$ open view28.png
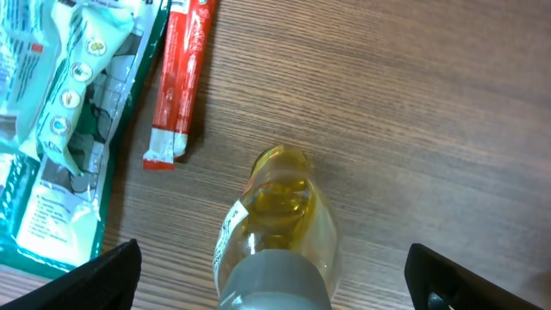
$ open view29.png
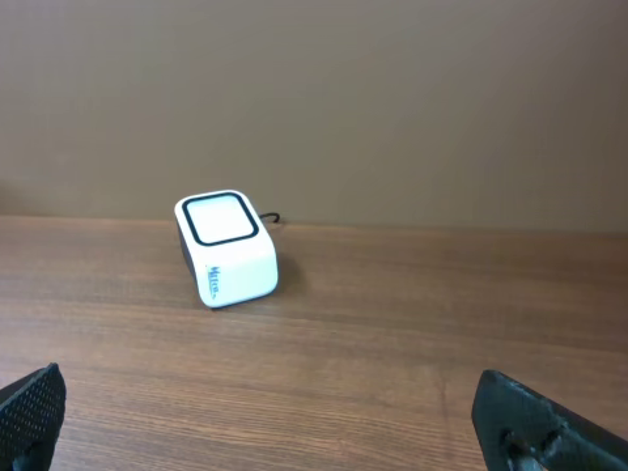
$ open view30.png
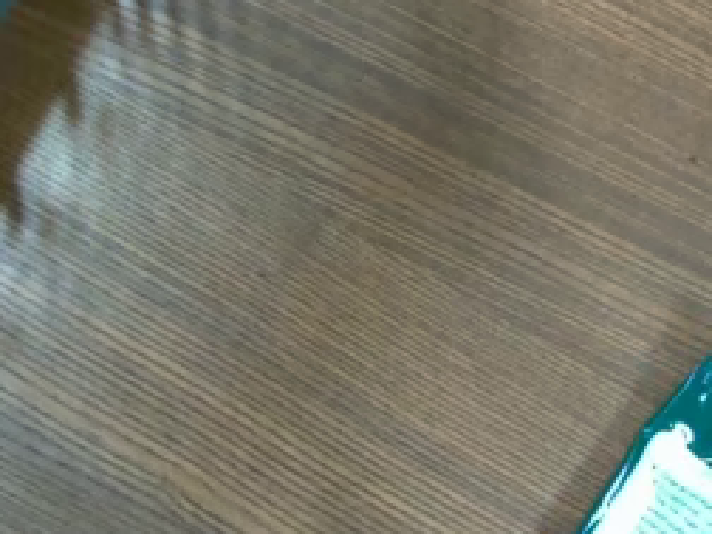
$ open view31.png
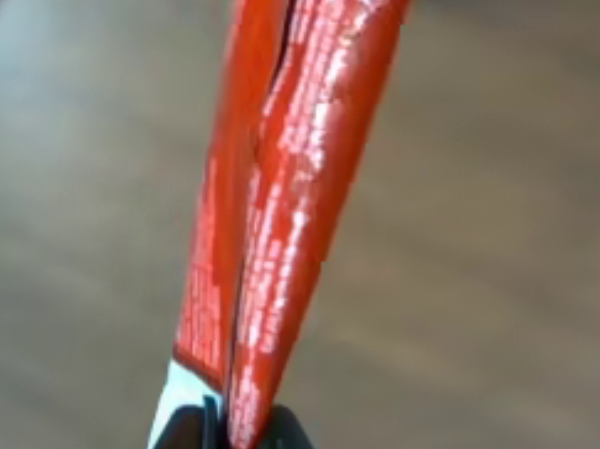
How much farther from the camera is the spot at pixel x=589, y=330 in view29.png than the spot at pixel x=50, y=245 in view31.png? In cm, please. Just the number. 7.3
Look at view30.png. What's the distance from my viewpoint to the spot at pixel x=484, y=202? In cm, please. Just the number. 29.0
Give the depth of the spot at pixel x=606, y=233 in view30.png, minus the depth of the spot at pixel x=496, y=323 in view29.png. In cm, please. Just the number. -13.8
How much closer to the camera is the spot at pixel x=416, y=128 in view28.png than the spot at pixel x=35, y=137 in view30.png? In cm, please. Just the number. 7.3
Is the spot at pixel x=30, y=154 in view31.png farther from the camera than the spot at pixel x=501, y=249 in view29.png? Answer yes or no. No.
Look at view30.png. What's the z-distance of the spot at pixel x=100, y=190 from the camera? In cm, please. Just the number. 28.3
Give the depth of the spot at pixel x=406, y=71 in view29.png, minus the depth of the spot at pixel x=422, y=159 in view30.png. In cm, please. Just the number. 24.8
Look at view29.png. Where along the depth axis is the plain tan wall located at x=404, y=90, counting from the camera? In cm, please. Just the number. 54.8
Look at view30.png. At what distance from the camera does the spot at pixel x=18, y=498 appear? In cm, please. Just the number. 27.6
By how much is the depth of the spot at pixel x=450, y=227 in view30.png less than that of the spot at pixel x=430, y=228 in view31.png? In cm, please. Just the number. 6.3
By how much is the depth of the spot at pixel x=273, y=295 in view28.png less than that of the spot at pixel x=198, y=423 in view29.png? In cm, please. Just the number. 24.3
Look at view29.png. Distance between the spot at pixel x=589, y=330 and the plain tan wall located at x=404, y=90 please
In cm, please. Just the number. 33.1
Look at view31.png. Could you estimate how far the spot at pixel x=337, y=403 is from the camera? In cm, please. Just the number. 34.6
